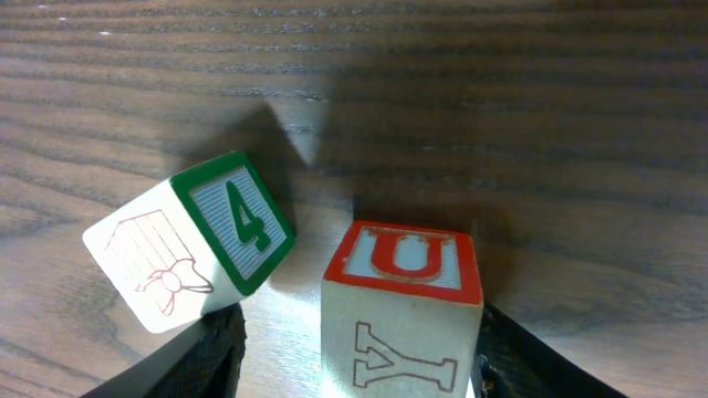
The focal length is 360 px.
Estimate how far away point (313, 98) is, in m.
0.087
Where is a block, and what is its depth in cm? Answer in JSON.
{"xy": [188, 248], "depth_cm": 7.4}
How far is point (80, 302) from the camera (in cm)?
13.4
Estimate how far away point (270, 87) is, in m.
0.089
